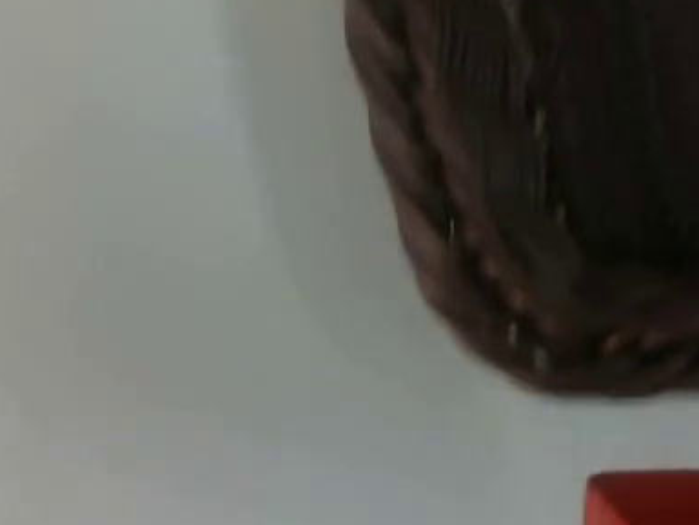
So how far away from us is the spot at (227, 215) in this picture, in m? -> Roughly 0.262 m from the viewpoint.
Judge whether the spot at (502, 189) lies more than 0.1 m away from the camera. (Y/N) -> Y
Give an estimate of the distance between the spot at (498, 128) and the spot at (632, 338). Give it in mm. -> Roughly 57 mm in a straight line.
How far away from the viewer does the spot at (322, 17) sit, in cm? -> The camera is 27.0 cm from the spot at (322, 17).
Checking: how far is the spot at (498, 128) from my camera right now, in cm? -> Close to 21.9 cm.
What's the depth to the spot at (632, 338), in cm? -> It's 18.1 cm away.
